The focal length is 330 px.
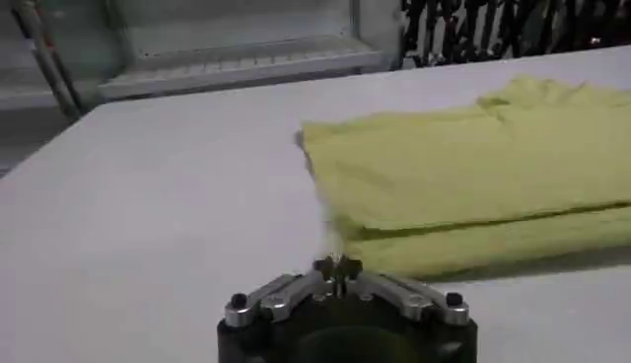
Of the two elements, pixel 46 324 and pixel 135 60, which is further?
pixel 135 60

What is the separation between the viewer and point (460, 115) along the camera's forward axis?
441 mm

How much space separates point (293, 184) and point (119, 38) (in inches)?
50.45

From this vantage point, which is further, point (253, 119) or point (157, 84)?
point (157, 84)

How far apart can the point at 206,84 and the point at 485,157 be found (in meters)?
0.920

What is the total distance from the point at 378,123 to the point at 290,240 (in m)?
0.235

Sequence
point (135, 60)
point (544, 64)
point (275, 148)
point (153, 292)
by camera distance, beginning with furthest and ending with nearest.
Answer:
point (135, 60)
point (544, 64)
point (275, 148)
point (153, 292)

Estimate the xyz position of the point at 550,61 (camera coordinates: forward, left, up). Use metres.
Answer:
(0.649, -0.472, 0.249)

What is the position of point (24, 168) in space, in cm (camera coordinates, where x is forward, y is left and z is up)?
(41.3, 37.4, 2.2)

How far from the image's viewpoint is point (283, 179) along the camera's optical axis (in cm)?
34.4

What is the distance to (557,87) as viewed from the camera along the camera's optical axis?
49.9 centimetres

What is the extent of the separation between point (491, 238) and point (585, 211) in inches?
3.76

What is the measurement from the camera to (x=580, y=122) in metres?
0.399

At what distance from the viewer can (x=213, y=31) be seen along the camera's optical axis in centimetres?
129.5

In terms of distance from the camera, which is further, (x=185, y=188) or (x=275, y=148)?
(x=275, y=148)

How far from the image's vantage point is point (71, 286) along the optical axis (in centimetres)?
23.8

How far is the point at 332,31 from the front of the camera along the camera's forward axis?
137.2cm

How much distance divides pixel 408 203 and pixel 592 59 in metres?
0.634

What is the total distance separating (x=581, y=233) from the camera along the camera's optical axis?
0.238 m

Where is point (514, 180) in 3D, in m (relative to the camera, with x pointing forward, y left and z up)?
(0.308, -0.188, 0.005)

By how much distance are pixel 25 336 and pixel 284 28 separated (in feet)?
4.445

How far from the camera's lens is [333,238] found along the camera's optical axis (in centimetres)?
26.2

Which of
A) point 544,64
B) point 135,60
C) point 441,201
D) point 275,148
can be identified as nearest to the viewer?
point 441,201
